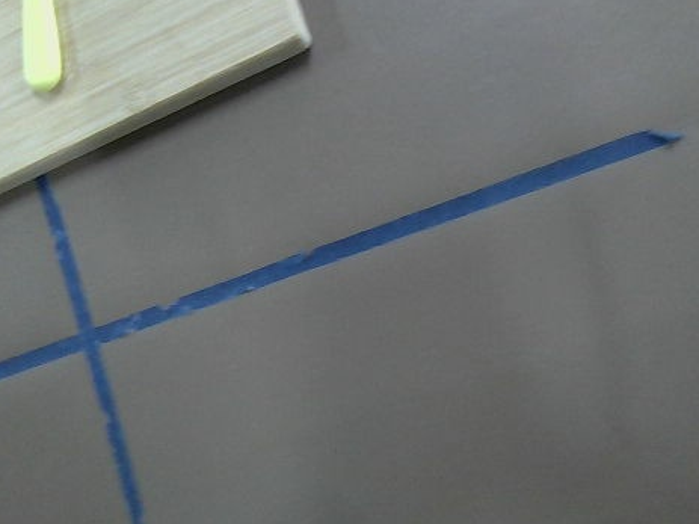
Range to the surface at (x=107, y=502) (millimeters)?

Its depth is about 390 millimeters.

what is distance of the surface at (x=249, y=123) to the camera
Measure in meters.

It's 0.369 meters away.

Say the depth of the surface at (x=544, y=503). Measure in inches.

12.9 inches.

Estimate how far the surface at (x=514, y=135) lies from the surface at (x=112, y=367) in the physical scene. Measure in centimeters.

24.8 centimeters

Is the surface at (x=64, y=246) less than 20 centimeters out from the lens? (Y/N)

N

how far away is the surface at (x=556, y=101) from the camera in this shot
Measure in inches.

Maybe 12.9 inches.

